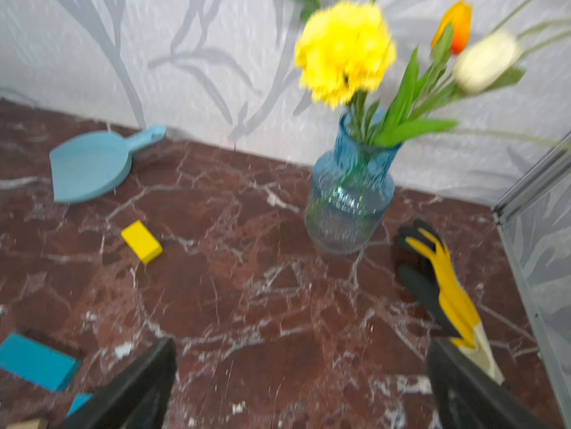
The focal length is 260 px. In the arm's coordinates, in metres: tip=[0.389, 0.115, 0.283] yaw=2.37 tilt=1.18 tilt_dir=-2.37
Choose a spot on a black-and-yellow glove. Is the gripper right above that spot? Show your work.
Black-and-yellow glove: pixel (441, 285)
Going straight down, the gripper lands at: (284, 410)
Gap right in the image ≈ 0.215 m
Gap up in the image ≈ 0.131 m
Image right, in the arm's axes = (cos(yaw), sin(yaw)) = (cos(2.37), sin(2.37)) = (-0.717, 0.697)
Image up, in the arm's axes = (-sin(yaw), cos(yaw)) = (-0.697, -0.717)
Move = gap right × image right + gap up × image up = 0.215 × (-0.717, 0.697) + 0.131 × (-0.697, -0.717) = (-0.245, 0.056) m
New position = tip + move = (0.389, 0.115) + (-0.245, 0.056) = (0.144, 0.171) m
Length of the move = √((-0.245)² + 0.056²) = 0.251 m
Lined up (within 0.02 m)? 0.251 ≥ 0.02, so no
